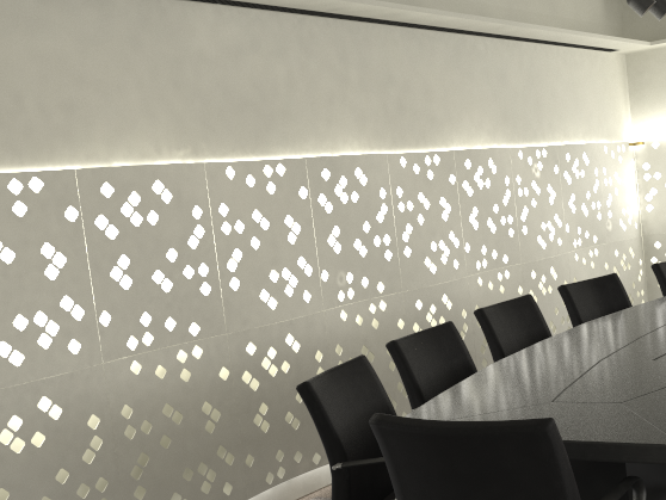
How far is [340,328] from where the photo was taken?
4612 mm

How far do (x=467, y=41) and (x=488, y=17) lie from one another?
30 cm

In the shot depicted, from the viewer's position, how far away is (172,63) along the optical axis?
13.2 feet

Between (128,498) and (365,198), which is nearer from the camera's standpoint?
(128,498)

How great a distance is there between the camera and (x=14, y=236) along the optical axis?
11.1 feet

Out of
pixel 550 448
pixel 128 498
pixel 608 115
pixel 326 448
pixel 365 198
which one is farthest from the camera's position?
pixel 608 115

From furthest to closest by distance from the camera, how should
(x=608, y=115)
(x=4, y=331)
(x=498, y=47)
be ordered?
(x=608, y=115), (x=498, y=47), (x=4, y=331)

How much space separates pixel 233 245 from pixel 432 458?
2.17 meters

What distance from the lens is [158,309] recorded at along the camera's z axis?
381 cm

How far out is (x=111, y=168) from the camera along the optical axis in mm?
3660

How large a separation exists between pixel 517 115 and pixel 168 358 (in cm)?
304

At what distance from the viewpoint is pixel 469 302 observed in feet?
17.9

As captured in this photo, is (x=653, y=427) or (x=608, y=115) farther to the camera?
(x=608, y=115)

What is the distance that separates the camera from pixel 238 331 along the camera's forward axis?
4.09 m

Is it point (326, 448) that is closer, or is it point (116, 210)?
point (326, 448)

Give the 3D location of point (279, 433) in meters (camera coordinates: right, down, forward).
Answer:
(-0.21, 0.74, 4.25)

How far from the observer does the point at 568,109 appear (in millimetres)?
6646

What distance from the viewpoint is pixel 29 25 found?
354 cm

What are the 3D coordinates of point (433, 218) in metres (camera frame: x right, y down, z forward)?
(0.50, -0.15, 5.24)

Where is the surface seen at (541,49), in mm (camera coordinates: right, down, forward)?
(1257, -1207, 6400)

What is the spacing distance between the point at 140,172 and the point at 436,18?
1949 millimetres

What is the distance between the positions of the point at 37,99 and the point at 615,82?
475 cm

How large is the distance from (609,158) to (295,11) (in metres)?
3.17
